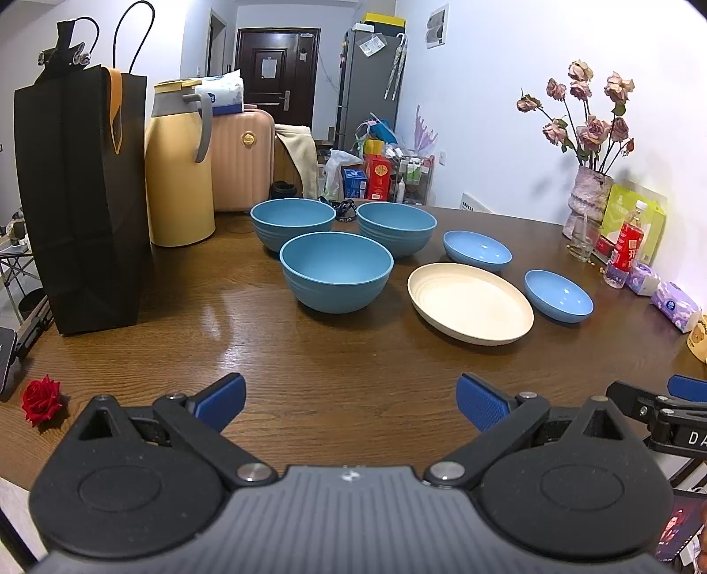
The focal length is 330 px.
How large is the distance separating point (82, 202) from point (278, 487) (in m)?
0.369

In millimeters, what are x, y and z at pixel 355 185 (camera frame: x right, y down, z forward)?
(25, -739, 2127)

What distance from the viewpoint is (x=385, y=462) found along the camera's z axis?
260 mm

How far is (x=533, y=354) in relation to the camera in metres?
0.396

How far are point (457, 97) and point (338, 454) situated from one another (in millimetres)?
2143

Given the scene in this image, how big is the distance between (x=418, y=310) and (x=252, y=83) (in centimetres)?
489.8

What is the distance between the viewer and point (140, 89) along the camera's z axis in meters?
0.356

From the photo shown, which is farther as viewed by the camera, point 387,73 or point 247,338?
point 387,73

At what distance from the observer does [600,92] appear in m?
0.704

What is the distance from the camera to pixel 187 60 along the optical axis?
7.378 feet

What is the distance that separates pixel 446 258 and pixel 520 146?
102.6 cm

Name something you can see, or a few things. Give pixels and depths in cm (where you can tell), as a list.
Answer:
- black paper bag (84, 199): 25.6 cm
- yellow jug (179, 168): 48.0 cm
- wooden table (354, 380): 33.9 cm
- red rose (42, 398)

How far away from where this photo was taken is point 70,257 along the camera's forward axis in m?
0.275

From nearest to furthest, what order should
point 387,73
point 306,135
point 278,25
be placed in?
point 306,135 < point 387,73 < point 278,25

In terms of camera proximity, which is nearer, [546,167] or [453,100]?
[546,167]

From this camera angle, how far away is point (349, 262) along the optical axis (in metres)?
0.484

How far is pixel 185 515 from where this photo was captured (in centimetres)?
4.0

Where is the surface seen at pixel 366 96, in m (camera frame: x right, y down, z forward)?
(0.145, -1.953, 2.808)
